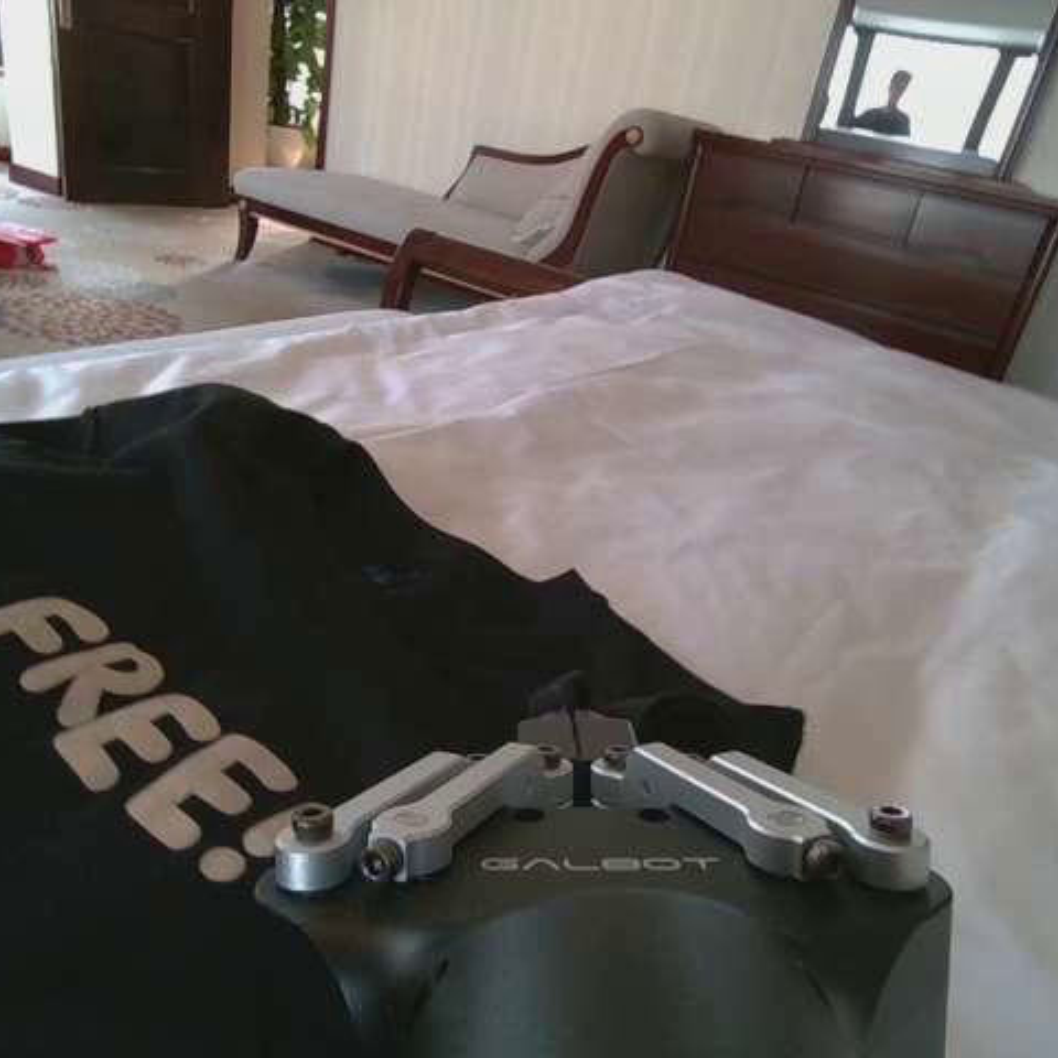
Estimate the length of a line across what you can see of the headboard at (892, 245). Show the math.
Actual span ≈ 111.8 cm
Endpoints: (691, 182), (1037, 292)
Apparent span = √((1037 - 691)² + (292 - 182)²) = 363 px
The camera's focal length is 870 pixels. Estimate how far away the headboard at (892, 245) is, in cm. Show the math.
Distance = focal length × actual span / apparent span = 870 × 111.8 / 363 = 268.0 cm
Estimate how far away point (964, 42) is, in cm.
273.2
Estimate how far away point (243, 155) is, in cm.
486.4
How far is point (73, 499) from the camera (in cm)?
42.7
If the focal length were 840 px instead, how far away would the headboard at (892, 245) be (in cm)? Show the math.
Distance = focal length × actual span / apparent span = 840 × 111.8 / 363 = 258.7 cm
